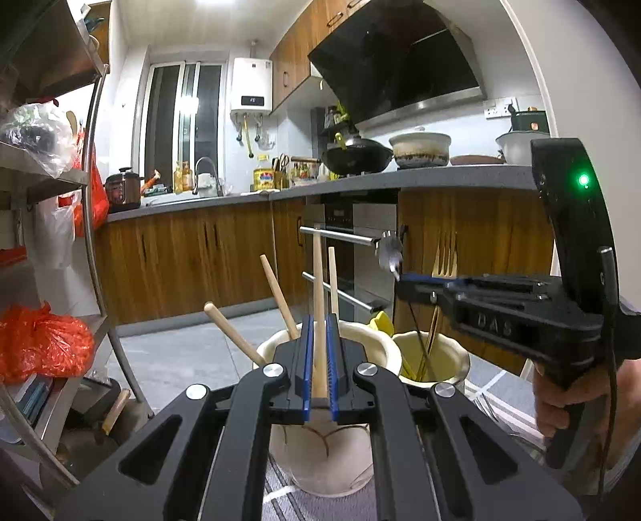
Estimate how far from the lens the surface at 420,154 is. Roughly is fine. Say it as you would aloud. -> Seventy-four centimetres.
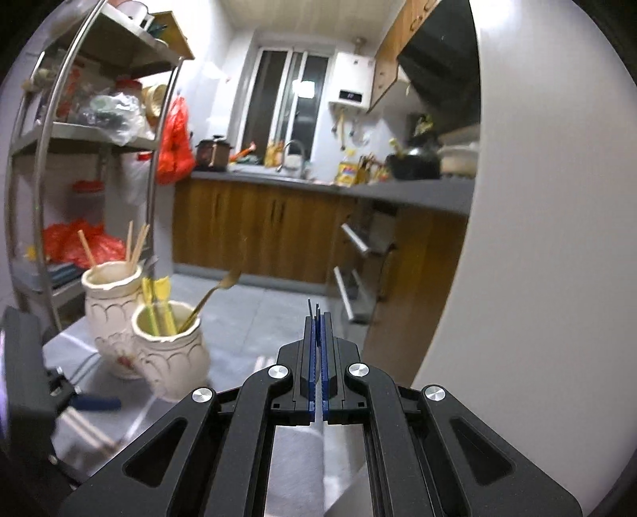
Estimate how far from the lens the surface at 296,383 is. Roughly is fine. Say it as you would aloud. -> Eight centimetres.
